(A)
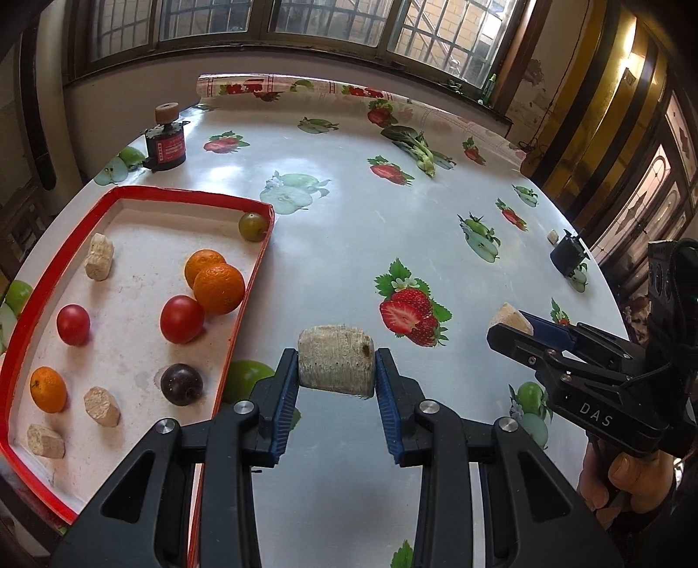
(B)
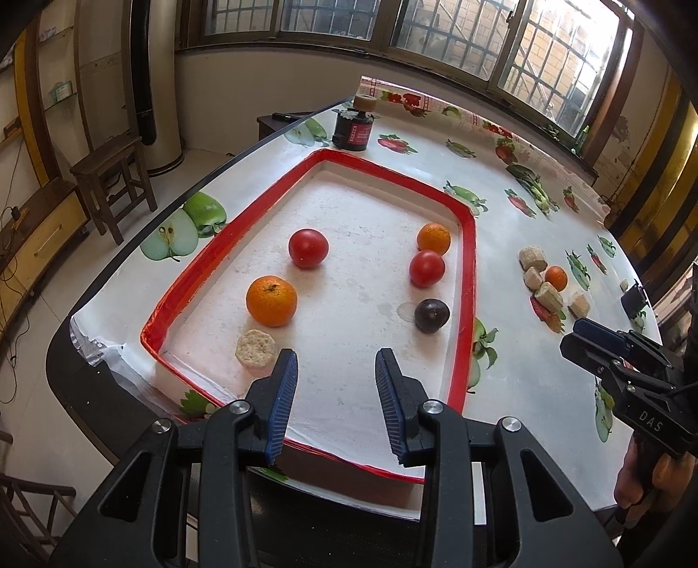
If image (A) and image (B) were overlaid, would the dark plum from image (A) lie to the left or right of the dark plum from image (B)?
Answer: Left.
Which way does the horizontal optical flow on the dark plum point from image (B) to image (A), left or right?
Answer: Left.
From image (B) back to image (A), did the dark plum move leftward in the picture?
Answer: Yes.
